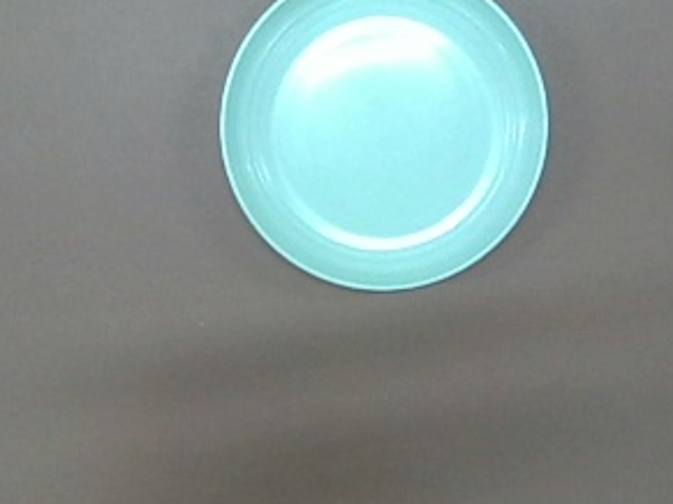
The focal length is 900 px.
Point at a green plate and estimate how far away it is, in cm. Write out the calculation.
Pixel: (385, 100)
Opposite edges: (220, 126), (546, 126)
Span in pixels = 546 - 220 = 326 px
Actual span ≈ 19.7 cm
Distance = focal length · actual span / span in pixels = 900 · 19.7 / 326 = 54.4 cm
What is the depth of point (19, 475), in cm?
60.2
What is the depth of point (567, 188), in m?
0.569
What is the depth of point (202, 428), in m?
0.595
